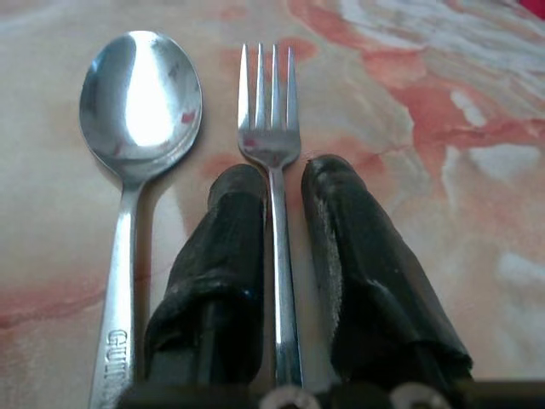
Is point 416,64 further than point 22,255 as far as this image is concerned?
Yes

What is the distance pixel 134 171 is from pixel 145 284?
0.116ft

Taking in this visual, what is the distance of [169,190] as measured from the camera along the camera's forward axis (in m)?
0.104

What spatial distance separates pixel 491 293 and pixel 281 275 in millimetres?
64

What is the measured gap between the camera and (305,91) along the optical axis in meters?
0.150

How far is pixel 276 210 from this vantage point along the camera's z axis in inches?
3.83

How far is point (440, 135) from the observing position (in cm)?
14.6

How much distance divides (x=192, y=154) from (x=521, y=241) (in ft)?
0.368

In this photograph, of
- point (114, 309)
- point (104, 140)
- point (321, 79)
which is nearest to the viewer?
point (114, 309)

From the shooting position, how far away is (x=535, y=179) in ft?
0.436

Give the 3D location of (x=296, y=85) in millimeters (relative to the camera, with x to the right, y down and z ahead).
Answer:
(11, -50, 151)

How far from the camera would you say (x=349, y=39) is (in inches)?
7.69

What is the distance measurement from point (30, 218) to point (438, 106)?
0.166m

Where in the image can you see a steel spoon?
(140,94)

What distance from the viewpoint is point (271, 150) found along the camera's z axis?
0.116 meters

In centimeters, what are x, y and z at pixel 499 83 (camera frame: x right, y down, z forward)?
(12.0, -6.1, 18.1)

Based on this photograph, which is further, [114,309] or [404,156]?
[404,156]

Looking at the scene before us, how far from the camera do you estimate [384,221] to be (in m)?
0.068

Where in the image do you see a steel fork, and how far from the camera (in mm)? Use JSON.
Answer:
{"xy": [270, 145], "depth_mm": 118}
